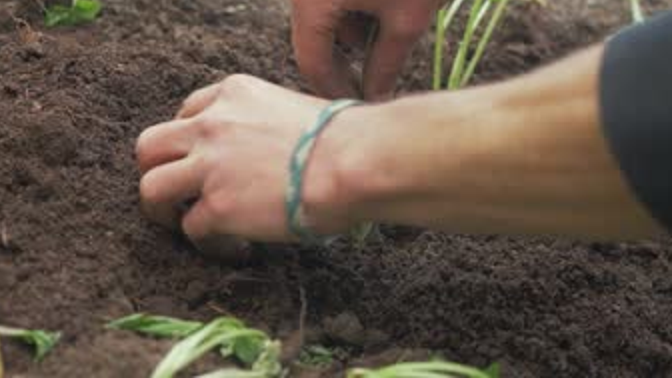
Estimate how far from the lens the spot at pixel (43,209) is. Roughly is fine.

approx. 109 cm

Camera distance of the beaded bracelet @ (301,171)? Roughly is fine.

approx. 97 cm

How far is the beaded bracelet @ (301,171) located from the spot at pixel (183,45)? Roughly is fine.

approx. 31 cm

